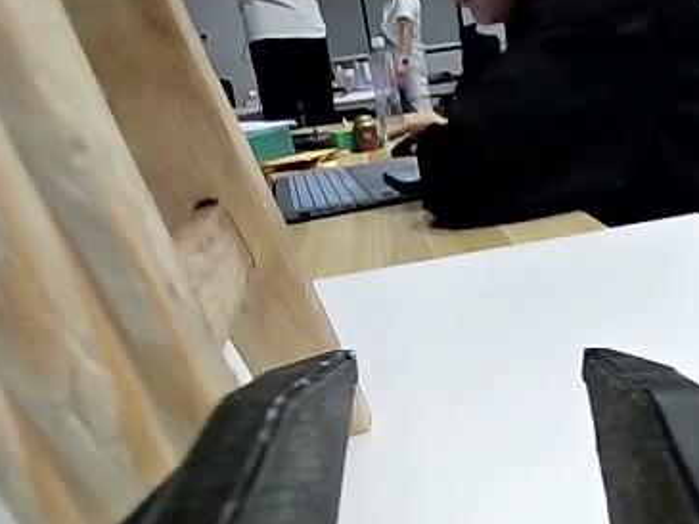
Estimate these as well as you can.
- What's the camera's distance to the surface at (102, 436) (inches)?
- 3.8 in
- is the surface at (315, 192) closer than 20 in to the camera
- no
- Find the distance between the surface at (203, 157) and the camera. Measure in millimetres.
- 228 mm
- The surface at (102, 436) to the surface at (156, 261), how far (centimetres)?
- 2.9 cm
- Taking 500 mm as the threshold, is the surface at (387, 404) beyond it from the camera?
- no
